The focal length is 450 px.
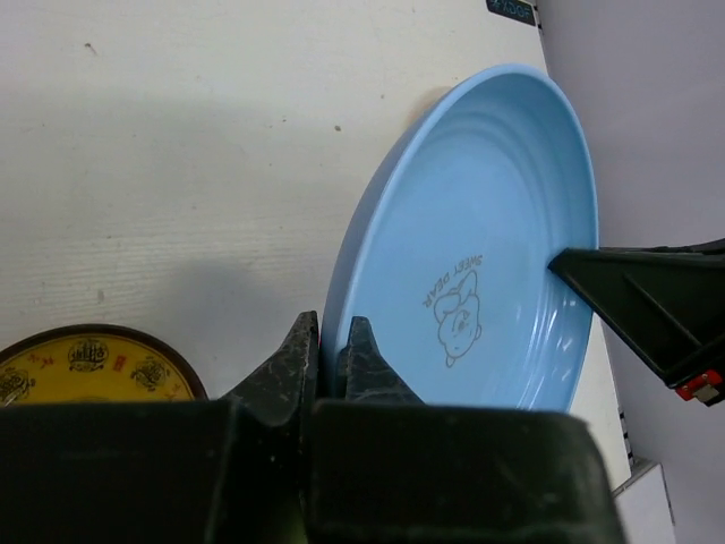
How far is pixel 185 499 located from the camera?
0.119 feet

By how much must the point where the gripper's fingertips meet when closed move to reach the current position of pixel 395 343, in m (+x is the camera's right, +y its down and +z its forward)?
(0.022, 0.009, 0.023)

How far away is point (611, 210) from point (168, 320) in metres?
0.628

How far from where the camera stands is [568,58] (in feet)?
2.212

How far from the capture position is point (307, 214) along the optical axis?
395 mm

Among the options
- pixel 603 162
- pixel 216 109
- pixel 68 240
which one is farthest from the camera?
pixel 603 162

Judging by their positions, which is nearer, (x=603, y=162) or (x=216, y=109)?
(x=216, y=109)

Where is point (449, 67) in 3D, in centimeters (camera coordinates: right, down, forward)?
(11.4, -24.9, 52.7)

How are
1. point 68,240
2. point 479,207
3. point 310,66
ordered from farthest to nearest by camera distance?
point 310,66 → point 68,240 → point 479,207

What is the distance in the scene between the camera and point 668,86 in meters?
0.575

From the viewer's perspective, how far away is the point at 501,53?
0.590 m

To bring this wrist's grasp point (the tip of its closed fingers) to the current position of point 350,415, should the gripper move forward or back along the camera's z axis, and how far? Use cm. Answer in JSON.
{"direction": "back", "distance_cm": 11.2}

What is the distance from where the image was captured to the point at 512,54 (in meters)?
0.605

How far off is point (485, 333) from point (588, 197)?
0.093 m

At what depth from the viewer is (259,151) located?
1.239ft

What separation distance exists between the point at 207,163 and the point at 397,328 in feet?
0.814

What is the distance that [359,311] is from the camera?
152 millimetres

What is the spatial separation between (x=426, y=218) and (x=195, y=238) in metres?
0.222

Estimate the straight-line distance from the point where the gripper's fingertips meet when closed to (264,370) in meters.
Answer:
0.055

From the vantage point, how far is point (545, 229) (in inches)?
9.38

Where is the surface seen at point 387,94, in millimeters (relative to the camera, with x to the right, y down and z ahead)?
(36, -191, 467)

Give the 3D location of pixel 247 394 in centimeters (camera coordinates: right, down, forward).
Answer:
(-2.0, 2.2, 8.2)

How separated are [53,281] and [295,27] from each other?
11.94 inches

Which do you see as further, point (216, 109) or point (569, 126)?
point (216, 109)

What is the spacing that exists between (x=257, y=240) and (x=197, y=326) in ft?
0.277

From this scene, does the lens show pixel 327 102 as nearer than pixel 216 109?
No

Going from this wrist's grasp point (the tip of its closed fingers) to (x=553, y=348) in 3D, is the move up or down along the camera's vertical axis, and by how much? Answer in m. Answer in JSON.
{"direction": "down", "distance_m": 0.024}
